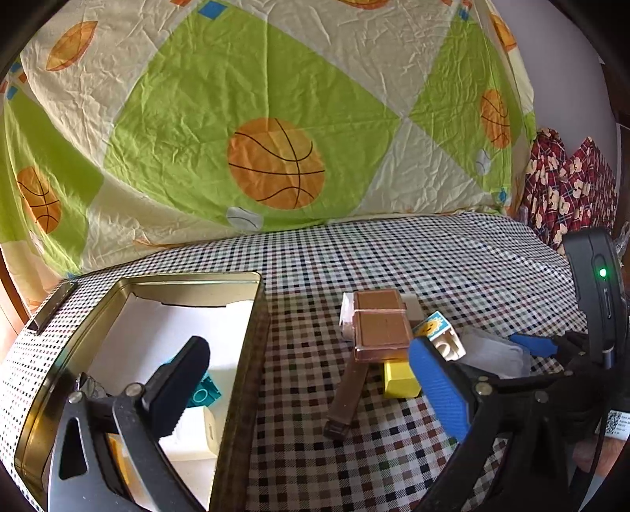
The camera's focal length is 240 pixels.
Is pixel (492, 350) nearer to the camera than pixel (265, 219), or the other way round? Pixel (492, 350).
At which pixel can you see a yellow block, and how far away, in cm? (400, 378), 14 cm
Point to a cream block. (195, 433)
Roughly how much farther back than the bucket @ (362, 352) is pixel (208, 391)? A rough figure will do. I don't see any bucket in this image.
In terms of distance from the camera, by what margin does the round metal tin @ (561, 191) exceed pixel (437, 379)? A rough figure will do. There isn't a round metal tin in this view.
